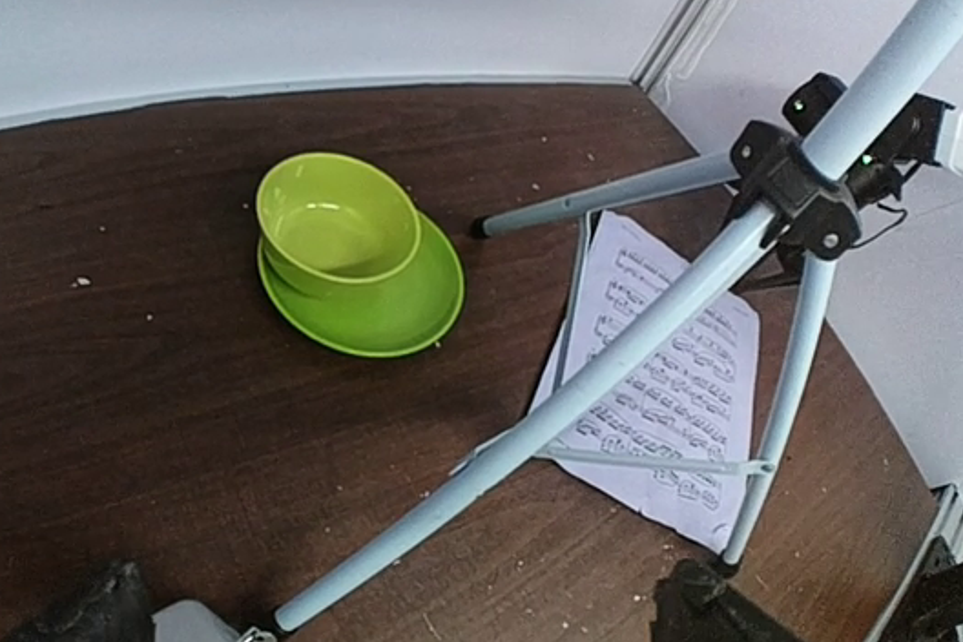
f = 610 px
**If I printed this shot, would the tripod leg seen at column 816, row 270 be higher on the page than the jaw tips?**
Yep

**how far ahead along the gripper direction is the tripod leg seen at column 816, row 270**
133 mm

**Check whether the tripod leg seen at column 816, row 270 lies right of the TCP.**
Yep

